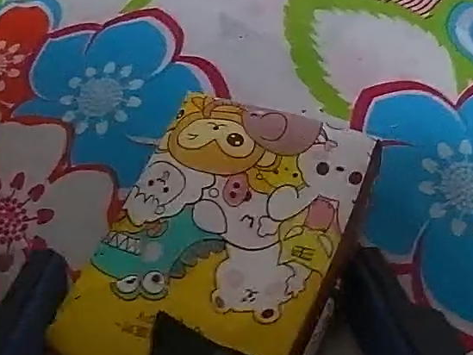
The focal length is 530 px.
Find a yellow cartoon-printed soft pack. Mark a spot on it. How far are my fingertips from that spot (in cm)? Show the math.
Where the fingertips would meet: pixel (208, 270), depth ≈ 12.9 cm
Yellow cartoon-printed soft pack: pixel (196, 308), depth ≈ 9.8 cm
Forward = object depth − fingertip depth = 9.8 − 12.9 = -3.1 cm
Right of the fingertips ≈ -0.3 cm
Down from the fingertips ≈ -0.1 cm
Distance = √(forward² + right² + down²) = √((-3.1)² + (-0.3)² + (-0.1)²) = 3.1 cm
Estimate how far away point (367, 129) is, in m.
0.149
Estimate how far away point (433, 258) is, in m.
0.122
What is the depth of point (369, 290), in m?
0.099
